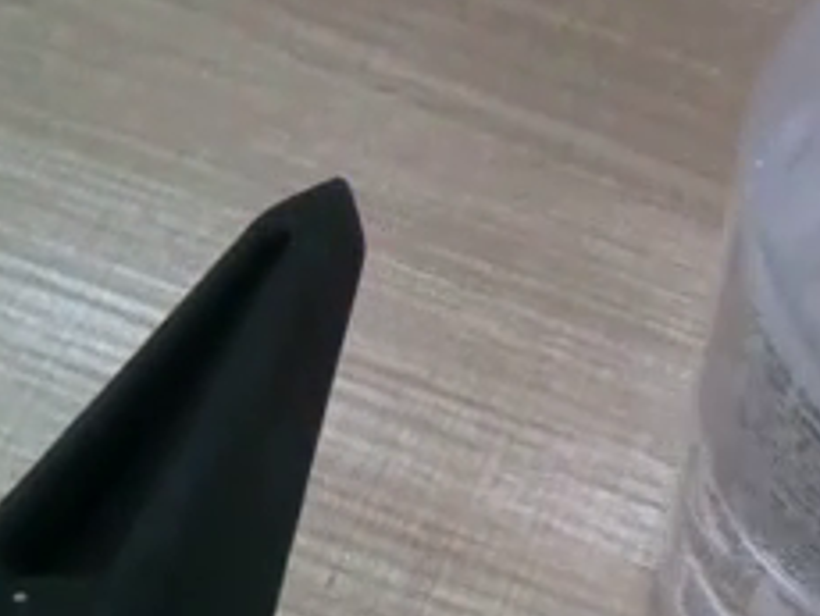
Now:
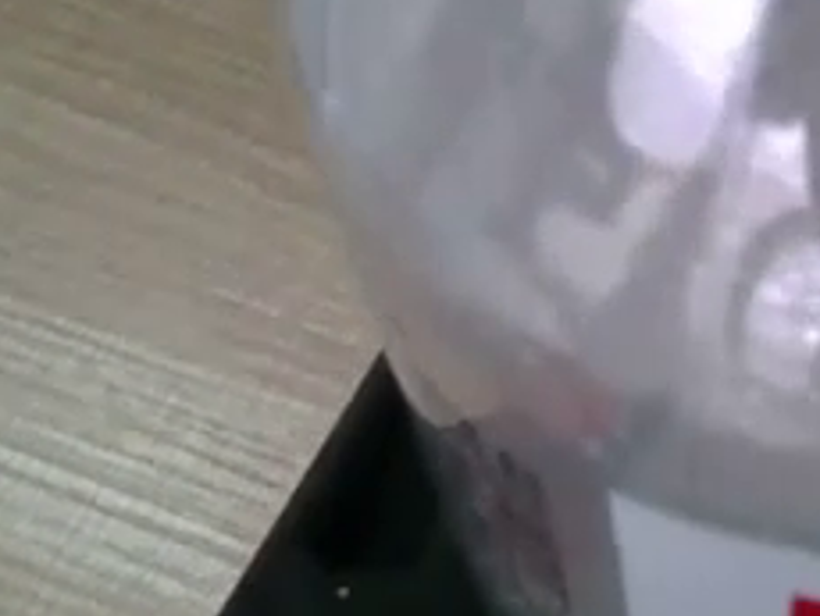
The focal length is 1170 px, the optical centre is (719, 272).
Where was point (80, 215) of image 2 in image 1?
[131, 79]
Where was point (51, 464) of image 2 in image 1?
[122, 295]
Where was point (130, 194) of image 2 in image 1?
[175, 60]
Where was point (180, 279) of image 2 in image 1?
[224, 136]
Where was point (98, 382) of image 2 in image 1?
[158, 226]
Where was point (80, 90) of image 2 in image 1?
out of view
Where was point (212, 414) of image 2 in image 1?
hidden
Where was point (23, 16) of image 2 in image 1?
out of view
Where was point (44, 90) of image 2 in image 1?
out of view
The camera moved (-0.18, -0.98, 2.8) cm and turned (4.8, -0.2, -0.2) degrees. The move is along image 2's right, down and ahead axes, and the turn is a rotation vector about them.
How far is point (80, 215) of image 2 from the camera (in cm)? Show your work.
Match in image 1: (131, 79)
Lens distortion: small
Without the rotation = (131, 79) rotated by (-4.8, 0.2, 0.2) degrees = (143, 177)
Parallax in x = 143 - 80 = 63 px
Pixels from centre = 143 - 719 = -576 px
Depth = (focal length * move right - pixels from centre * move ahead) / parallax = (1170 * (-0.18) - (-576) * 2.8) / 63 = (-210.6 - (-1612.8)) / 63 = 1402.2 / 63 = 22.3 cm
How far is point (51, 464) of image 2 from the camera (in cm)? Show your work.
Match in image 1: (122, 295)
Lens distortion: small
Without the rotation = (122, 295) rotated by (-4.8, 0.2, 0.2) degrees = (124, 391)
Parallax in x = 124 - 51 = 73 px
Pixels from centre = 124 - 719 = -595 px
Depth = (focal length * move right - pixels from centre * move ahead) / parallax = (1170 * (-0.18) - (-595) * 2.8) / 73 = (-210.6 - (-1666)) / 73 = 1455.4 / 73 = 19.9 cm
